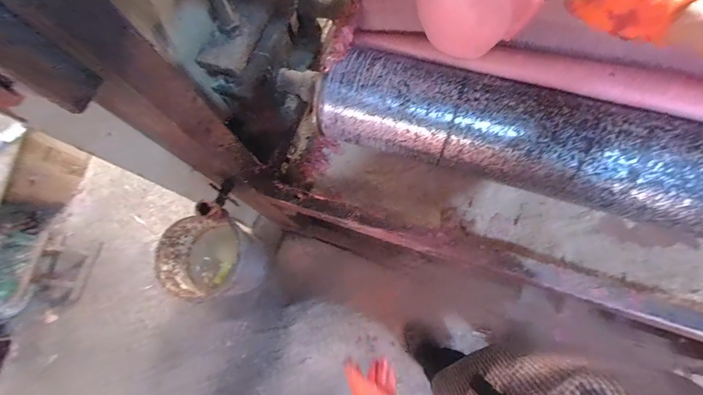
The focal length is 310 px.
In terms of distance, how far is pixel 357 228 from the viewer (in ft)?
2.484

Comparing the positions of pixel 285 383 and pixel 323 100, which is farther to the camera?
pixel 285 383

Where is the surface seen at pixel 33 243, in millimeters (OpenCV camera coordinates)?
(-1234, 177, 1215)

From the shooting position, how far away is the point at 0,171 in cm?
121.4

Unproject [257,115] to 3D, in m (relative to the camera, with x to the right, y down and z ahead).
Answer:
(-0.208, -0.181, 0.695)

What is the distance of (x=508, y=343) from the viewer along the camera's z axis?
1.242 metres

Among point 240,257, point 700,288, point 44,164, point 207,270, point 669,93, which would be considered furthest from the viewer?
point 44,164

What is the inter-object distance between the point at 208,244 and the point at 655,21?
1.378 metres

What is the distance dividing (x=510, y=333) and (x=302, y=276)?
34.20 inches

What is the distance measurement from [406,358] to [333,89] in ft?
3.598

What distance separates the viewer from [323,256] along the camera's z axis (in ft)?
4.395

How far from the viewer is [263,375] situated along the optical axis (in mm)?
1283

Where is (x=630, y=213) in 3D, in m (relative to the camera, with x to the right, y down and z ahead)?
(0.555, 0.031, 0.622)

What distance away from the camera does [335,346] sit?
128.1cm

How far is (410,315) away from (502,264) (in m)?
0.702

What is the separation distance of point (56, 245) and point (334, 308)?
1219 mm

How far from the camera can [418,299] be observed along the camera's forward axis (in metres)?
1.301

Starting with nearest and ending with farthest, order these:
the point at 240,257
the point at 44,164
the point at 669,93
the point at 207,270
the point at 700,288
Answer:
the point at 669,93
the point at 700,288
the point at 240,257
the point at 207,270
the point at 44,164

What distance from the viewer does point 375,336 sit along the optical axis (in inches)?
50.91

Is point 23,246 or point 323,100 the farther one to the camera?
point 23,246

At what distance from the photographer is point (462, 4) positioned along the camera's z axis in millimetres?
503

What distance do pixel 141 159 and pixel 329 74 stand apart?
1.413 feet
